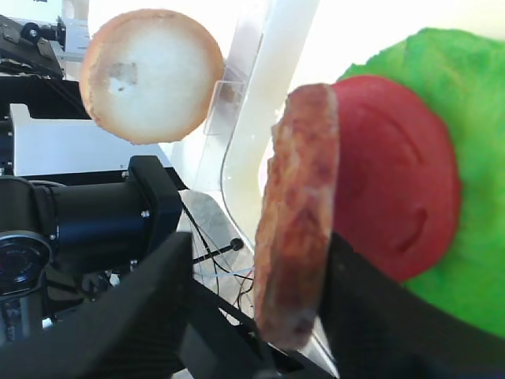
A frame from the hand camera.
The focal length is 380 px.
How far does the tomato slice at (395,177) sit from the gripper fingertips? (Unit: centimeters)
6
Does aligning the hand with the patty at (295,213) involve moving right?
yes
